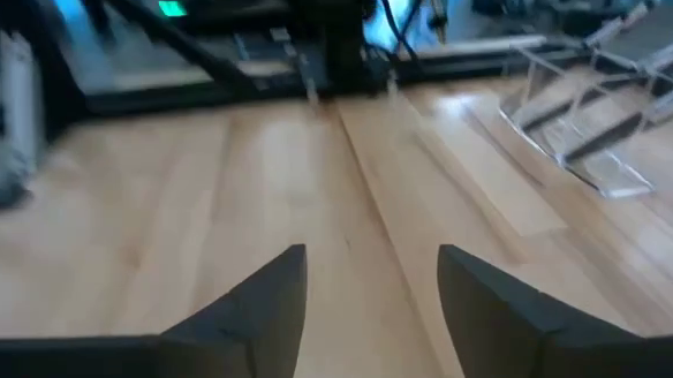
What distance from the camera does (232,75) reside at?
1.589 ft

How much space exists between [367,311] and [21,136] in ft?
1.341

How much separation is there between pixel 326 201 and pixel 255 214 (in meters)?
0.060

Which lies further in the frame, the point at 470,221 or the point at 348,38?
the point at 348,38

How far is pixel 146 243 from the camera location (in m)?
0.288

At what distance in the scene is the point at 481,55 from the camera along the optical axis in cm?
56.2

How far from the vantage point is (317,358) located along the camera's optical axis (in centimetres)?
20.3

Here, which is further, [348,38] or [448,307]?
[348,38]

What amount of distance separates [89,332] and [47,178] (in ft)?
0.758

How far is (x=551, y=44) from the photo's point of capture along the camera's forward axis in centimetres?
59.2

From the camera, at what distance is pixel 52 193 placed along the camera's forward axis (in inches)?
14.00

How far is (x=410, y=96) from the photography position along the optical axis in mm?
493

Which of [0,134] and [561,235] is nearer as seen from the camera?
[561,235]

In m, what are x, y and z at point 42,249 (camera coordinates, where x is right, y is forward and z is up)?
(-0.229, 0.290, -0.047)

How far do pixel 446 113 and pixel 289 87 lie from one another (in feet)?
0.671

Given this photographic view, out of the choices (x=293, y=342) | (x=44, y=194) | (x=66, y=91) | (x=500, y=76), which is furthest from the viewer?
(x=500, y=76)

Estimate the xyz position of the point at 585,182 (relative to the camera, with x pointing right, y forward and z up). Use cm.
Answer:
(21.5, 31.7, 0.5)

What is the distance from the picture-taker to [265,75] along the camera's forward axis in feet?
1.747

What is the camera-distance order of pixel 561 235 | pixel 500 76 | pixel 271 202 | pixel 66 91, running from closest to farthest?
pixel 561 235
pixel 271 202
pixel 66 91
pixel 500 76

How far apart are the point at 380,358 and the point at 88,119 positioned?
0.477 meters

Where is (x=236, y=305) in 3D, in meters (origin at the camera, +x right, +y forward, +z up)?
(-0.018, 0.067, -0.021)

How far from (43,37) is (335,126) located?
1.114ft

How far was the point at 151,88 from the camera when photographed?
52.4 centimetres
